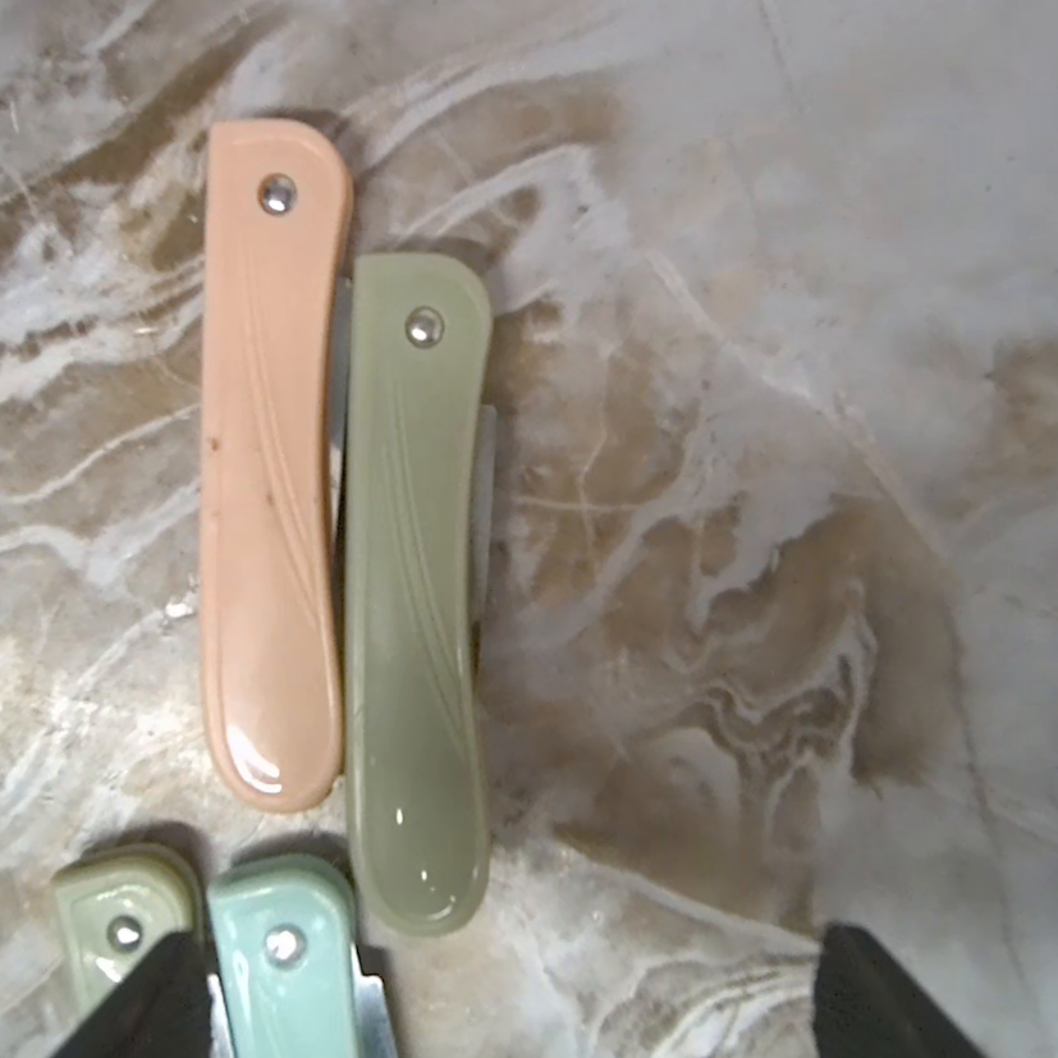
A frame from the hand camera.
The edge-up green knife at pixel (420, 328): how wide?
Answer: around 0.8 inches
